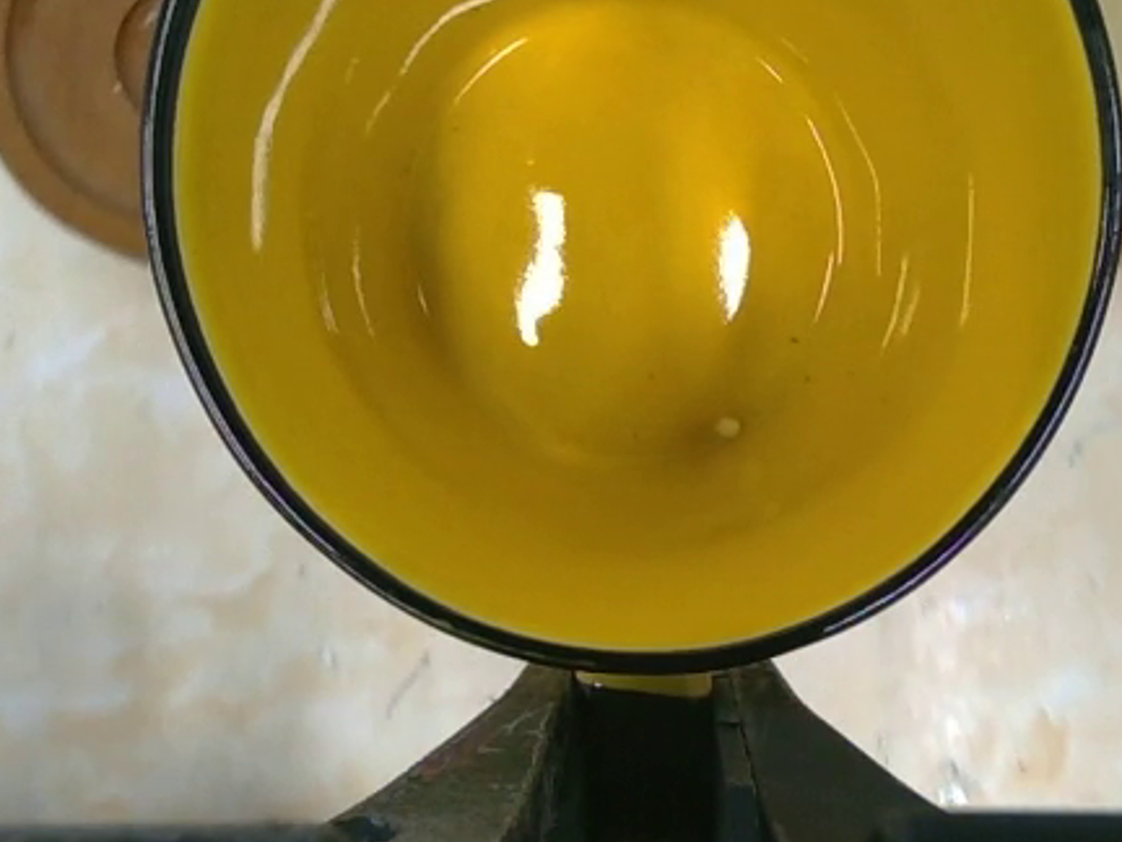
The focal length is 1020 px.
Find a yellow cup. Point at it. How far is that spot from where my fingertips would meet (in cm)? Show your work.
Where the fingertips would meet: at (662, 637), depth ~ 14.9 cm
Yellow cup: at (637, 255), depth ~ 12.6 cm
Forward = object depth - fingertip depth = 12.6 - 14.9 = -2.3 cm
Right of the fingertips ~ -0.3 cm
Down from the fingertips ~ -5.0 cm
Total distance = sqrt(forward**2 + right**2 + down**2) = sqrt((-2.3)**2 + (-0.3)**2 + (-5.0)**2) = 5.5 cm
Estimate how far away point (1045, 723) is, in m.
0.270
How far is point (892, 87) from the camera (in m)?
0.114
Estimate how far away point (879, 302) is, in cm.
12.0
